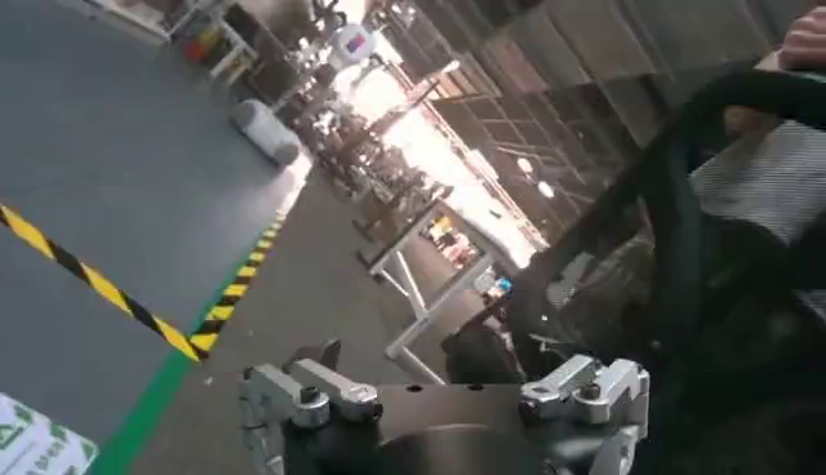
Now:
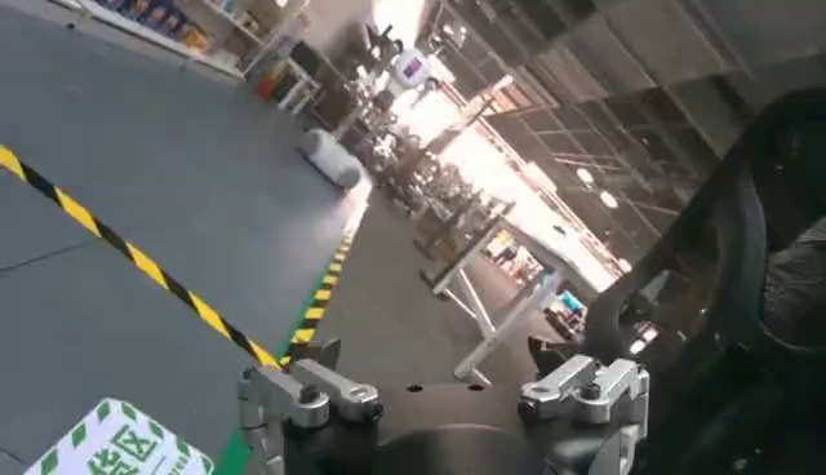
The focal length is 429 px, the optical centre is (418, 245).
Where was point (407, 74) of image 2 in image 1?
[349, 48]
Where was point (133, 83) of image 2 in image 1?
[26, 27]
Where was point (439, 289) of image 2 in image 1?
[375, 271]
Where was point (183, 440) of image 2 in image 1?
[60, 425]
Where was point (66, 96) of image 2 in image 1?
out of view
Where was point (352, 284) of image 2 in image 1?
[282, 262]
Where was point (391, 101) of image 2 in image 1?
[332, 76]
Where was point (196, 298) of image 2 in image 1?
[92, 272]
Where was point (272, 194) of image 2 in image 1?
[197, 165]
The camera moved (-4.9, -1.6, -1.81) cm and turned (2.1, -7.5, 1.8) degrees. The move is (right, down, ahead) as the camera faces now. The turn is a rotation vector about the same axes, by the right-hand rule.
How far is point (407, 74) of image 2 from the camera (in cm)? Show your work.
Same point in image 1: (349, 48)
Lens distortion: small
Without the rotation = (349, 48) rotated by (-2.1, 7.5, -1.8) degrees = (401, 70)
Shift in x = 401 - 407 = -6 px, too small to triangulate
Estimated depth ≈ 353.2 cm
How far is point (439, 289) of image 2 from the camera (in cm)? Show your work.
Same point in image 1: (375, 271)
Lens distortion: small
Without the rotation = (375, 271) rotated by (-2.1, 7.5, -1.8) degrees = (432, 287)
Shift in x = 432 - 439 = -7 px, too small to triangulate
Estimated depth ≈ 353.8 cm
